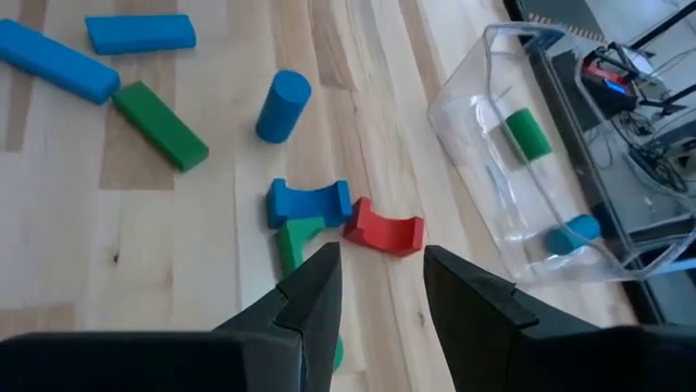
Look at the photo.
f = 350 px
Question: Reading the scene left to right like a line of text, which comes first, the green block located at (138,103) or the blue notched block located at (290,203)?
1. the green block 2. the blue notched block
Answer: 1.

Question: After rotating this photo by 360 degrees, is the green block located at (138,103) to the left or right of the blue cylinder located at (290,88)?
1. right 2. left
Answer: 2.

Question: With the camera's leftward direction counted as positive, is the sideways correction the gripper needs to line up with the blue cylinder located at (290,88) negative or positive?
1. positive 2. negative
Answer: 1.

